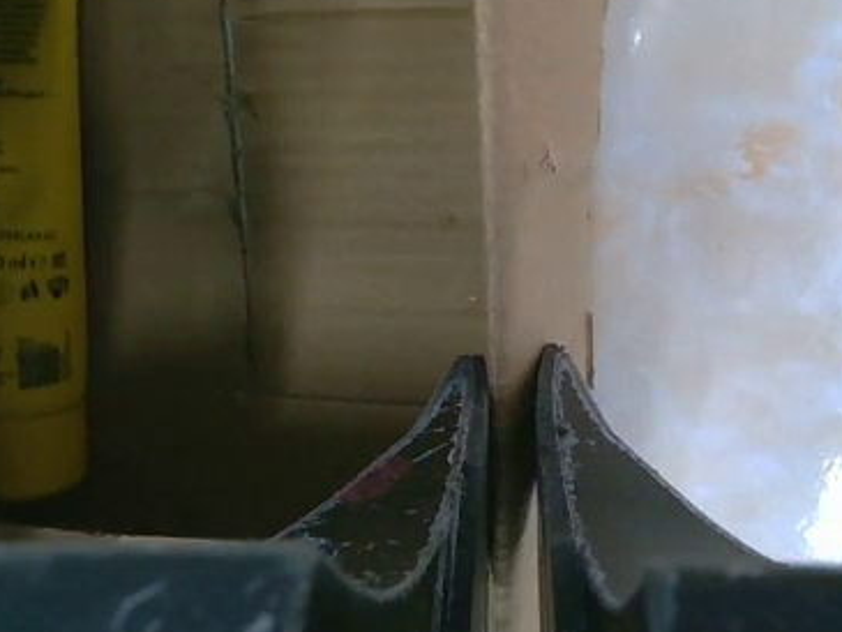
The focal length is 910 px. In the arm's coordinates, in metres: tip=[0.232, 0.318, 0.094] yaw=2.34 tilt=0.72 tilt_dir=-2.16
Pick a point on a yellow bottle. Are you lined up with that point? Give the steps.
Yellow bottle: at (8, 220)
Spot straight below the gripper: (577, 282)
Error right in the image ≈ -0.103 m
Error up in the image ≈ 0.020 m
Image right, in the arm's axes = (cos(yaw), sin(yaw)) = (cos(2.34), sin(2.34)) = (-0.696, 0.718)
Image up, in the arm's axes = (-sin(yaw), cos(yaw)) = (-0.718, -0.696)
Move = error right * image right + error up * image up = -0.103 * (-0.696, 0.718) + 0.020 * (-0.718, -0.696) = (0.057, -0.088) m
New position = tip + move = (0.232, 0.318) + (0.057, -0.088) = (0.289, 0.230) m
Distance to move = sqrt(0.057^2 + (-0.088)^2) = 0.105 m
Lined up (within 0.02 m)? 0.105 >= 0.02, so no
